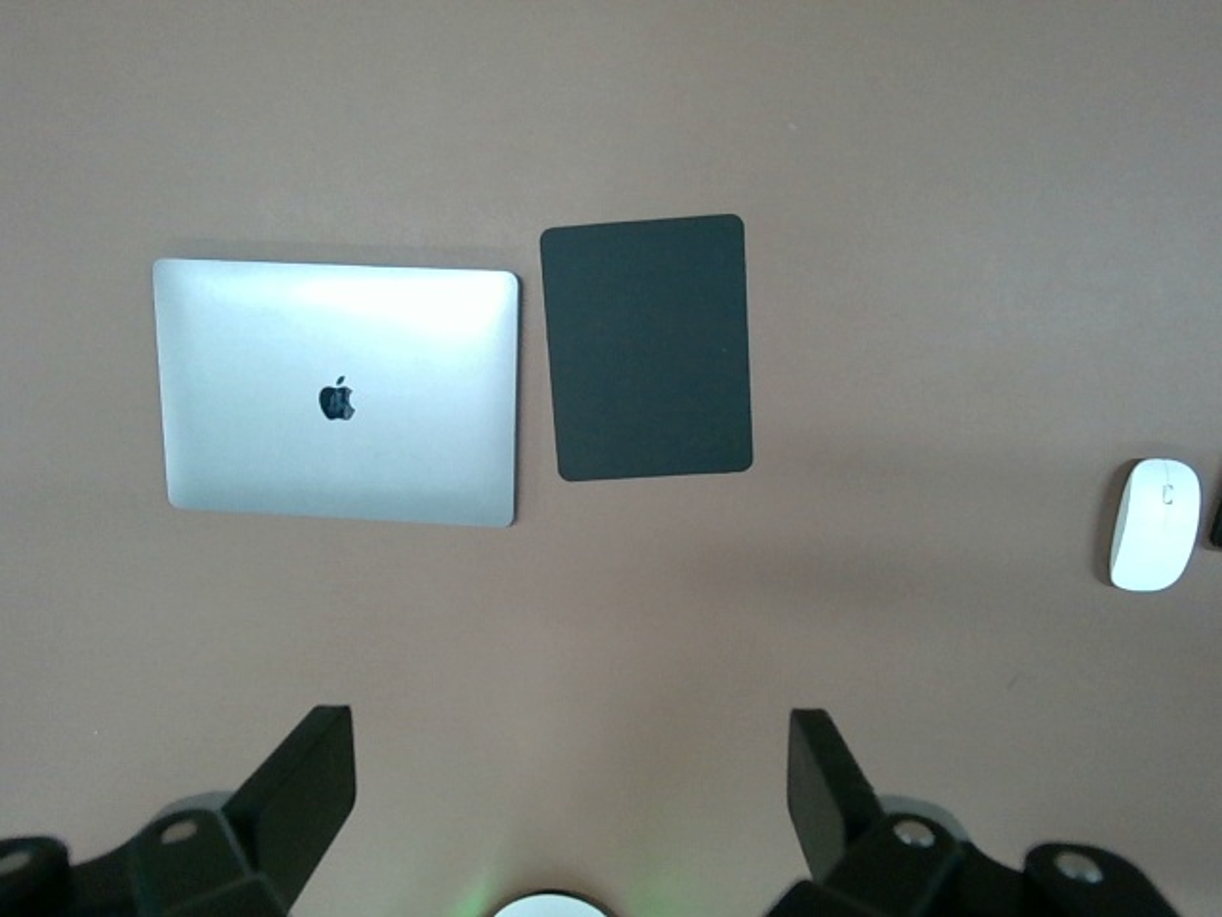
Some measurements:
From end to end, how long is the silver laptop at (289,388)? Around 0.301 metres
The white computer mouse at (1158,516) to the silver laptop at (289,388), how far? Around 0.723 metres
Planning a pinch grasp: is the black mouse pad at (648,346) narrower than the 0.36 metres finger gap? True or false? True
